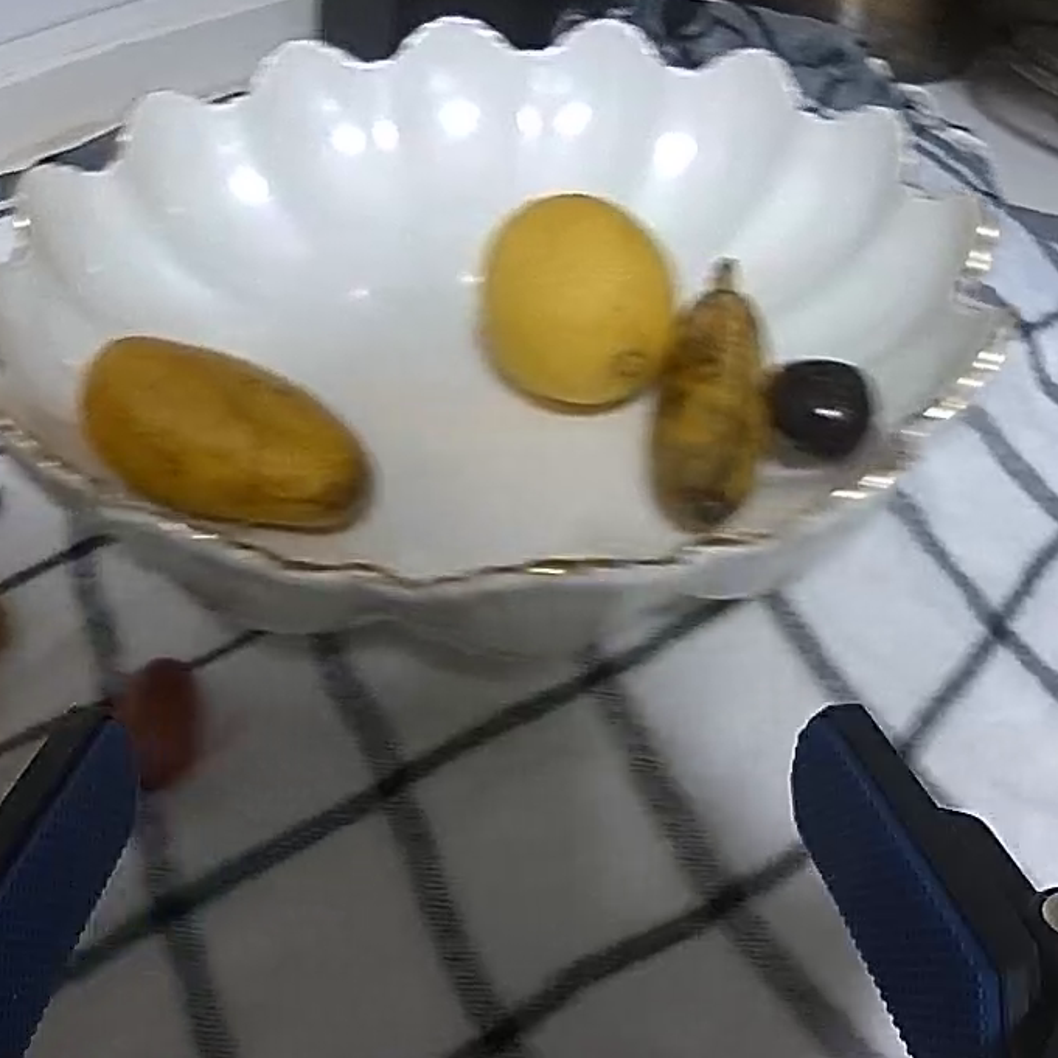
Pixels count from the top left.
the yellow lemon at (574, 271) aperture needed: 2 inches
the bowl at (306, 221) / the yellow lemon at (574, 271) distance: 5 inches
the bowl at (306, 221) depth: 14 inches
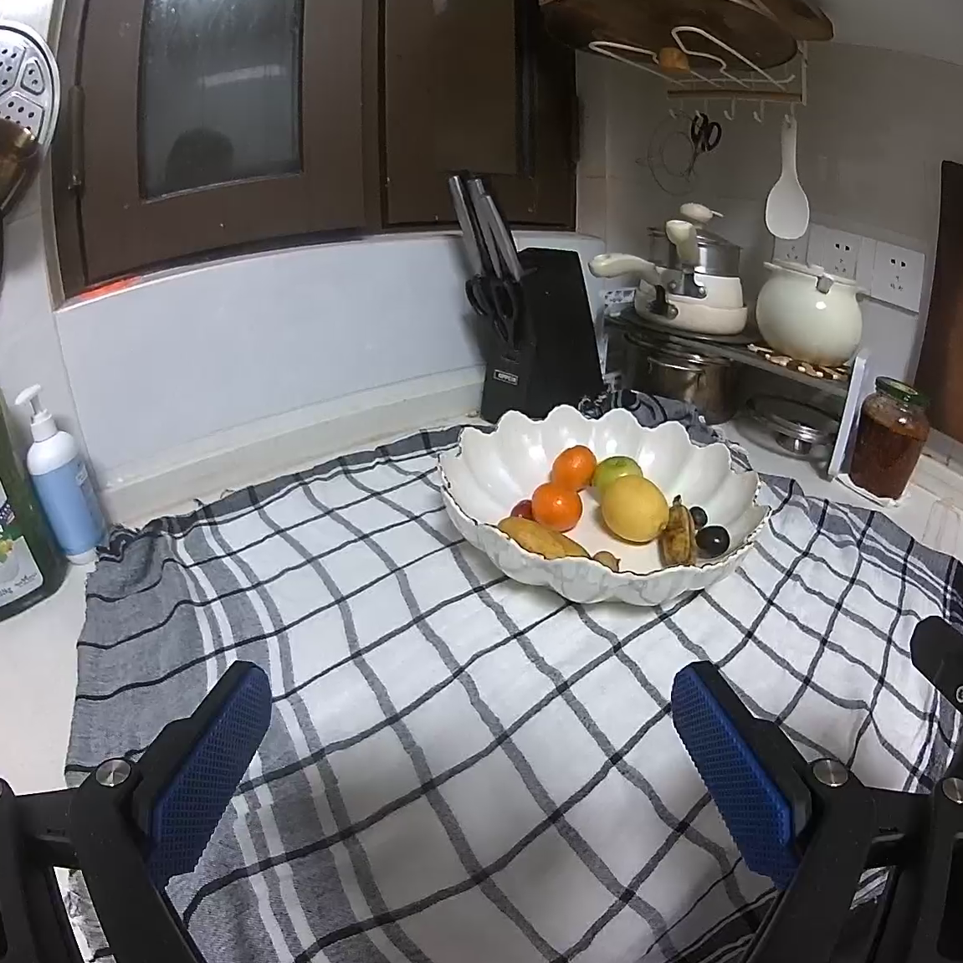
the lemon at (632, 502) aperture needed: 2 inches
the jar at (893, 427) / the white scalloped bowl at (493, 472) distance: 20 inches
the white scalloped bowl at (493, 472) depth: 20 inches
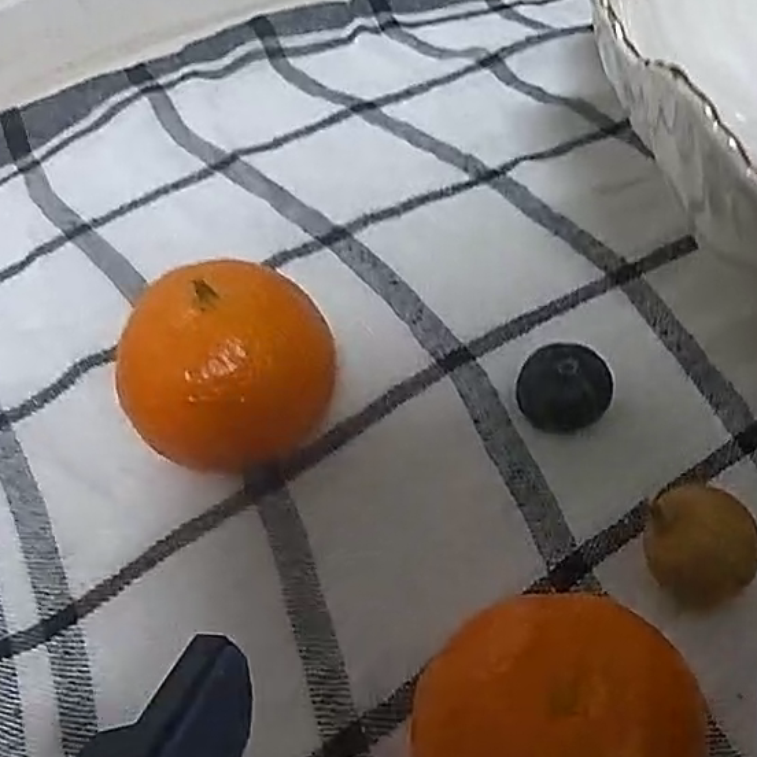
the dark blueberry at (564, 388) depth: 7 inches
